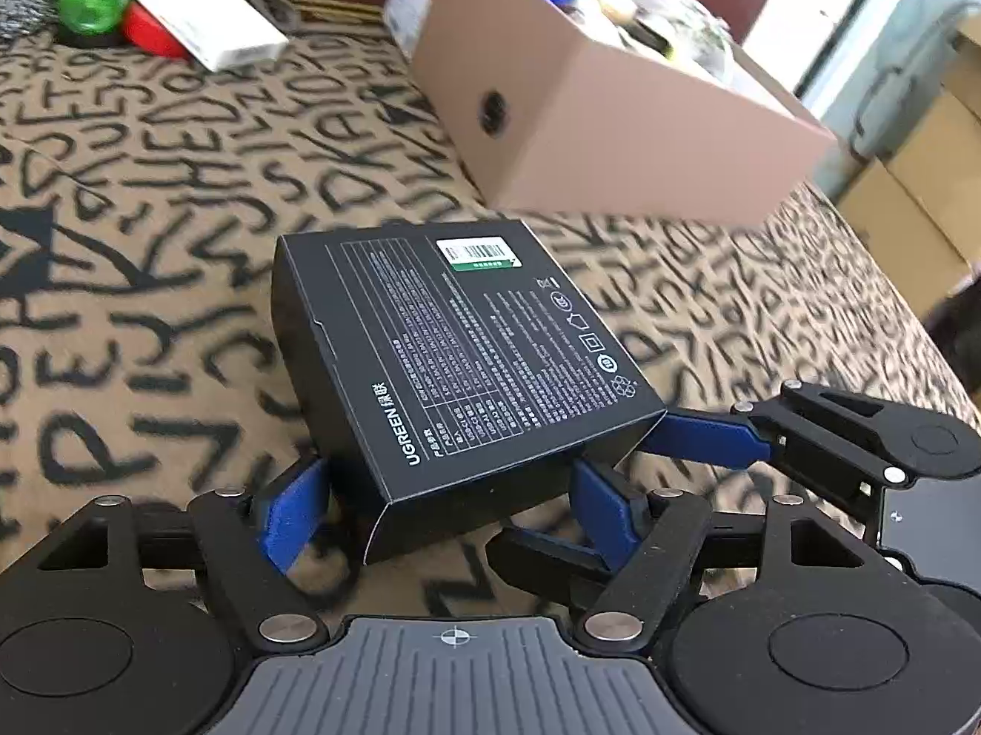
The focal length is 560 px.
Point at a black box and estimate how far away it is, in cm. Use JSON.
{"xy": [450, 368], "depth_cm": 13.9}
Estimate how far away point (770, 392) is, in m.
0.296
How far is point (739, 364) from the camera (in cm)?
30.3
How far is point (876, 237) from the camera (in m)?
1.039
